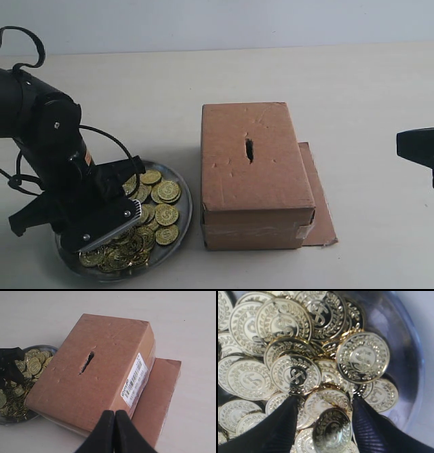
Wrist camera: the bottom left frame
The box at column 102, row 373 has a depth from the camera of 28.8 cm.
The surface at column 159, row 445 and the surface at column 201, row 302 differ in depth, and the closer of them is the surface at column 159, row 445.
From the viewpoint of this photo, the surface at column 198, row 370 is 36.6 cm away.
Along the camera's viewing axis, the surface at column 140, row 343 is 30.1 cm out.
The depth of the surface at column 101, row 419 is 10.2 cm.
